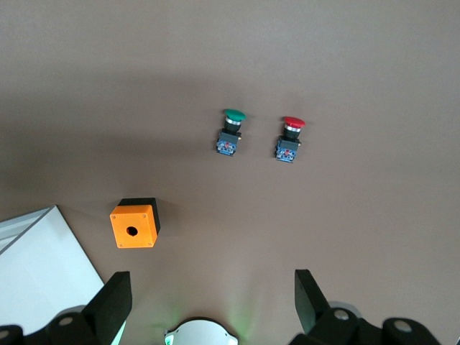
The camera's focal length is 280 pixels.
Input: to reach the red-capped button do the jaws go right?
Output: yes
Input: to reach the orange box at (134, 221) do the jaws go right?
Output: no
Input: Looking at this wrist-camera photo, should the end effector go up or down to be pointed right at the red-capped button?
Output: up
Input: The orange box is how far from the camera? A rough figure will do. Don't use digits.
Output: fifty-three centimetres
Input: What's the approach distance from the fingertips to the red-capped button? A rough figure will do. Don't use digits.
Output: thirty-four centimetres
